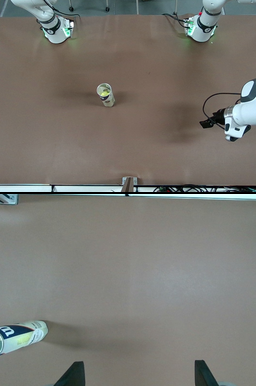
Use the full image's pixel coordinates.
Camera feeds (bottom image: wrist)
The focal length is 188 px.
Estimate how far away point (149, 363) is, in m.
0.649
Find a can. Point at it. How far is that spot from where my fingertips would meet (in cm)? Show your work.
Where the fingertips would meet: at (139, 363), depth ≈ 16.4 cm
Can: at (20, 335), depth ≈ 51.8 cm
Ahead = object depth - fingertip depth = 51.8 - 16.4 = 35.4 cm
Right of the fingertips ≈ -35.7 cm
Down from the fingertips ≈ 5.2 cm
Distance = sqrt(ahead^2 + right^2 + down^2) = sqrt(35.4^2 + (-35.7)^2 + 5.2^2) = 50.5 cm
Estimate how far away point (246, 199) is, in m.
0.654
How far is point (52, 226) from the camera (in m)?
0.654
